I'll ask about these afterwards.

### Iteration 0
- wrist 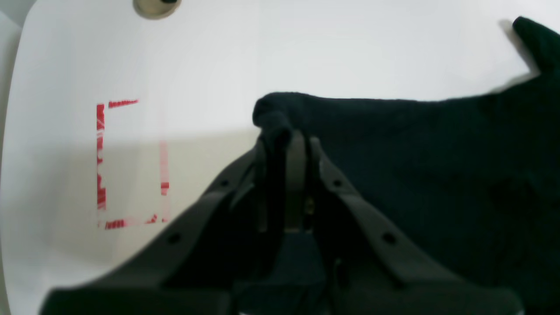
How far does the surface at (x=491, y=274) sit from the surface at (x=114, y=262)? approximately 37.7 centimetres
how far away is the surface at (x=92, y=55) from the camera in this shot approximately 33.2 centimetres

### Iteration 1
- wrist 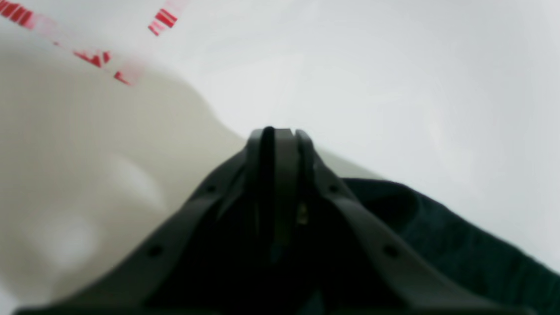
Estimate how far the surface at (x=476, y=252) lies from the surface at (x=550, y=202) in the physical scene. approximately 8.8 centimetres
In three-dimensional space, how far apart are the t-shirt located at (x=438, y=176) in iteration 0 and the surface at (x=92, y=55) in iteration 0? approximately 46.4 centimetres
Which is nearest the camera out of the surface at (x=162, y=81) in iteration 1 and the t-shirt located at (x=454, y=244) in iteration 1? the surface at (x=162, y=81) in iteration 1
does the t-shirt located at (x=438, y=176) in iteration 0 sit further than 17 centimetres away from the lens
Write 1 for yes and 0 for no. 1
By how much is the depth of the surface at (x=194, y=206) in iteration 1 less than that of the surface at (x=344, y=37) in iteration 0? 21.9 centimetres
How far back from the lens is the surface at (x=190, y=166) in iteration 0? approximately 27.8 centimetres
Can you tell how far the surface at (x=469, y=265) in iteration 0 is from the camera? approximately 21.3 centimetres
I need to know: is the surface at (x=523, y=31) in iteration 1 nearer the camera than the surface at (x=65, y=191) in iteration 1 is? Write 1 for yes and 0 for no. 0
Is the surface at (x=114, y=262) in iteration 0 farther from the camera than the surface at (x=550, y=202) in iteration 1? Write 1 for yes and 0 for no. 1
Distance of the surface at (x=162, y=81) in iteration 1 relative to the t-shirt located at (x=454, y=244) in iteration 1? approximately 18.2 centimetres
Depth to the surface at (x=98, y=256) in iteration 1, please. approximately 11.2 centimetres
